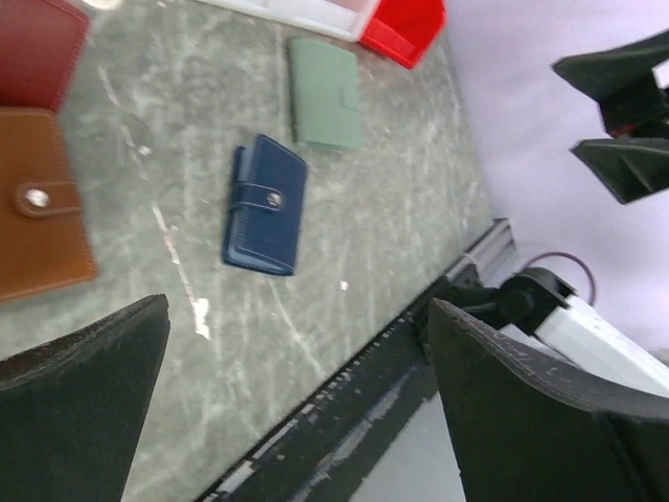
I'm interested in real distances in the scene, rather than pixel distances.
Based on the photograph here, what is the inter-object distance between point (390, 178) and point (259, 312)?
0.27m

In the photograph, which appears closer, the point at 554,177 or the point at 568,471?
the point at 568,471

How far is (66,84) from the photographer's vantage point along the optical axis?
0.26 meters

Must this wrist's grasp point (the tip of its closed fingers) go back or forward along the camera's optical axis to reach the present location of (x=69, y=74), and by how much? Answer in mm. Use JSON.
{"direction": "forward", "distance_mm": 108}

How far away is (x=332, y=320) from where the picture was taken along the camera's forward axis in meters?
0.47

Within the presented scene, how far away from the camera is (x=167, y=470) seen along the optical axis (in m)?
0.32

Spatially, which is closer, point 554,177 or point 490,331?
point 490,331

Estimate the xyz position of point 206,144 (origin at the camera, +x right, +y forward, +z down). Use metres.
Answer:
(-0.106, 0.369, -0.088)

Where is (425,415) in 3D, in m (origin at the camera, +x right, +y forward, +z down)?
(0.116, 0.578, 0.210)

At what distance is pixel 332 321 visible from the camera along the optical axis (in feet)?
1.53

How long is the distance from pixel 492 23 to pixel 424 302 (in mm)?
480

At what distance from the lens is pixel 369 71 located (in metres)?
0.56

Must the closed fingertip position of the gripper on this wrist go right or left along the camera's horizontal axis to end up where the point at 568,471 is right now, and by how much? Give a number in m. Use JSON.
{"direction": "right", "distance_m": 0.048}

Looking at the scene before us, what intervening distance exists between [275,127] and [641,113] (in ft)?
1.10

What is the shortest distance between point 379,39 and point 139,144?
1.054 ft

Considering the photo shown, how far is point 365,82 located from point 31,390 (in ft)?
1.75

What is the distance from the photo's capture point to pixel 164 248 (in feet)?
1.09

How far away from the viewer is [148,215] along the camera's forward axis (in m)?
0.33

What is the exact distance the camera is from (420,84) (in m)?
0.66

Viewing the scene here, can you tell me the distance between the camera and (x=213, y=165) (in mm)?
373

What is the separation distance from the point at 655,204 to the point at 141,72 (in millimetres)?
740

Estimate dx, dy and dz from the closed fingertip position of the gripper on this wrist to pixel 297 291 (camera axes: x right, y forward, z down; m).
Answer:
(-0.023, 0.285, 0.020)

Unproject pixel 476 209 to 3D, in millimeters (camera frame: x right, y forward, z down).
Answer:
(234, 759, -68)

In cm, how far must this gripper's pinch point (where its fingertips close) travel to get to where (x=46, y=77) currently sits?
21.9

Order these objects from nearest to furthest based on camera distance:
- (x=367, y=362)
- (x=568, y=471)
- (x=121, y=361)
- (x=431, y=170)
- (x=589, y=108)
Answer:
1. (x=568, y=471)
2. (x=121, y=361)
3. (x=367, y=362)
4. (x=431, y=170)
5. (x=589, y=108)

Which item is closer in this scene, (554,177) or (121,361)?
(121,361)

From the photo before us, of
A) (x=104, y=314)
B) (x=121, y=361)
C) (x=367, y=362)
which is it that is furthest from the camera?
(x=367, y=362)
